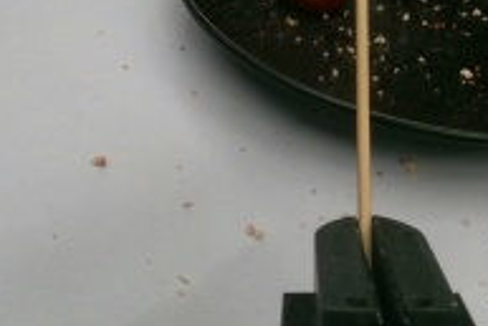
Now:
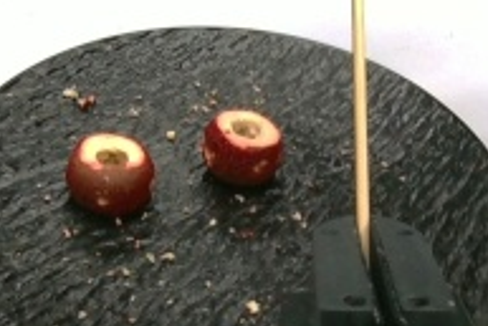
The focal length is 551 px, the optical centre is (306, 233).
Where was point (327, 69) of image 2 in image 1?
out of view
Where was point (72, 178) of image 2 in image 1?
out of view
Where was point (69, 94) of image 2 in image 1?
out of view
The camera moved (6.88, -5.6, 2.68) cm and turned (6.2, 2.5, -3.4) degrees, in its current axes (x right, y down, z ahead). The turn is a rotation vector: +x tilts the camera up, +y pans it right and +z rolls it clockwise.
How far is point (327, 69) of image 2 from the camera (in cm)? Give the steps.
Same point in image 1: out of view, so can't triangulate
Depth by eye ≈ 27.3 cm
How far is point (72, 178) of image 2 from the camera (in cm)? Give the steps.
Same point in image 1: out of view, so can't triangulate
Depth by eye ≈ 18.6 cm
